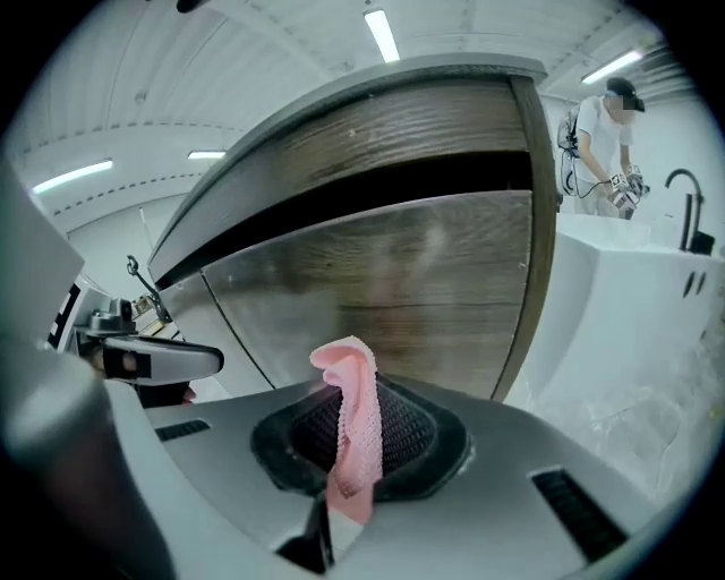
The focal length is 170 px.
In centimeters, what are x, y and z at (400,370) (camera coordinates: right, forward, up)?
(4.0, 17.1, -8.6)

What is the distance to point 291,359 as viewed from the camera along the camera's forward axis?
221 mm

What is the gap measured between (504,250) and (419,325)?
0.280 feet

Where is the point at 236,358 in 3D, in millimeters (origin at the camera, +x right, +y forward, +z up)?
(-259, 292, -140)

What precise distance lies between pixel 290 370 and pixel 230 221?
0.218m

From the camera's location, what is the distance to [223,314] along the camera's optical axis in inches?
8.97

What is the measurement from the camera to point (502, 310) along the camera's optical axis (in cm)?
11.1

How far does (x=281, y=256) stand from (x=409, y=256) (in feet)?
0.361

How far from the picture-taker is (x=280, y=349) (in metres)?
0.217

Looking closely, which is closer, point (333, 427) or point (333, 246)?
point (333, 427)

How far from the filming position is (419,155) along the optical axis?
0.271 ft

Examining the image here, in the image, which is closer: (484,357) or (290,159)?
(290,159)

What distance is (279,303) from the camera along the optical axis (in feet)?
0.569

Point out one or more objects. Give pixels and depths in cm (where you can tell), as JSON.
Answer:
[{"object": "pink cloth", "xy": [352, 425]}, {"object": "black tap", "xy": [698, 201]}, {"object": "glossy wood-grain cabinet doors", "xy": [395, 295], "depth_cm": 13.1}, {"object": "person", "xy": [600, 136]}]

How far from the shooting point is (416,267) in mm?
117

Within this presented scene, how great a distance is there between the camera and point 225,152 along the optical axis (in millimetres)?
105

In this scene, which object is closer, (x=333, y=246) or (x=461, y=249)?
(x=461, y=249)

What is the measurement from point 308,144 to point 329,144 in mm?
16
